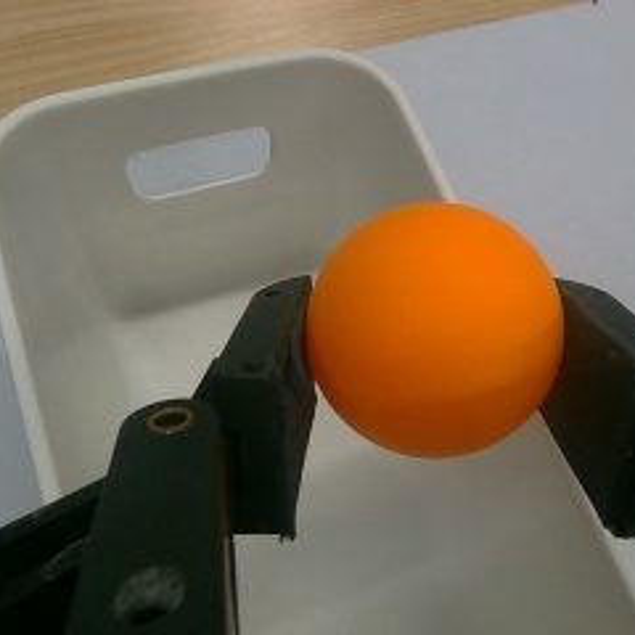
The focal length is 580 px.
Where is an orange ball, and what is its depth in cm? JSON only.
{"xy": [464, 390], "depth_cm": 7.9}
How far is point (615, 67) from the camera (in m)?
0.298
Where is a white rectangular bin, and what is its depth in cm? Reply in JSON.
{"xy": [138, 226], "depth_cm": 17.2}
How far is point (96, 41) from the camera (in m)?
0.279
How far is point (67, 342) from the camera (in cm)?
14.4
